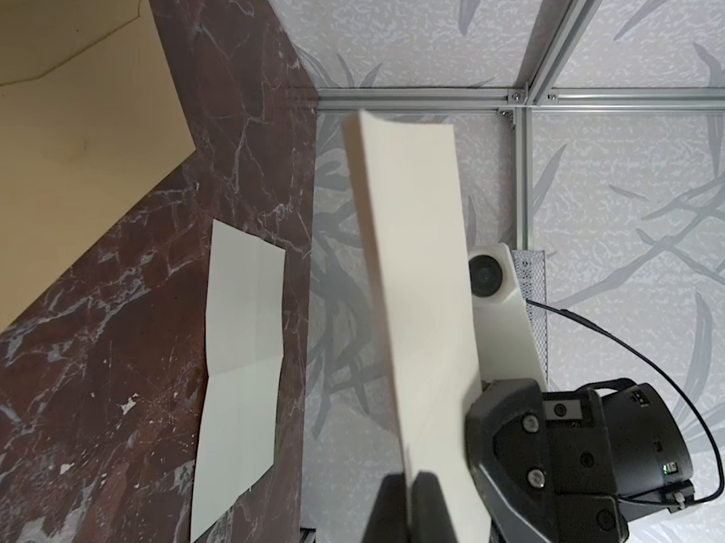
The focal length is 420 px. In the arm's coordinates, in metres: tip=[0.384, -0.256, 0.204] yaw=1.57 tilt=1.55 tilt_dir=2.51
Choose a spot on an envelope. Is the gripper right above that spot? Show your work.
Envelope: at (2, 122)
Going straight down, the gripper lands: left of the picture
Gap right in the picture ≈ 0.027 m
Gap up in the picture ≈ 0.140 m
Picture right, in the arm's axes = (cos(yaw), sin(yaw)) = (cos(1.57), sin(1.57)) = (0.001, 1.000)
Picture up, in the arm's axes = (-sin(yaw), cos(yaw)) = (-1.000, 0.001)
Move = gap right × picture right + gap up × picture up = 0.027 × (0.001, 1.000) + 0.140 × (-1.000, 0.001) = (-0.140, 0.027) m
New position = tip + move = (0.384, -0.256) + (-0.140, 0.027) = (0.244, -0.229) m
Distance to move = √((-0.140)² + 0.027²) = 0.143 m
Lined up (within 0.02 m)? 0.143 ≥ 0.02, so no
